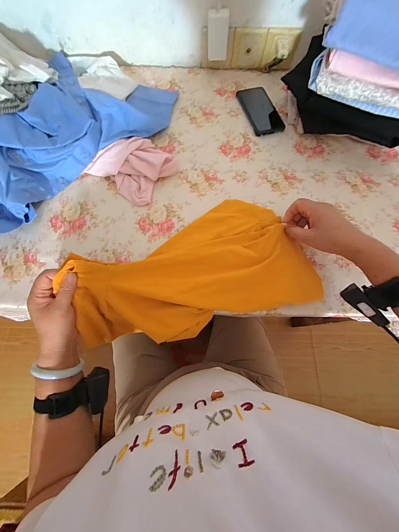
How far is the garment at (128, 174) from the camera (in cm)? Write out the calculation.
Opposite edges: (92, 161), (150, 202)
Real size ≈ 15.9 cm
Size in pixels = √((150 - 92)² + (202 - 161)²) = 71 px
Focal length ≈ 210 px
Depth = focal length × real size / size in pixels = 210 × 15.9 / 71 = 47.0 cm
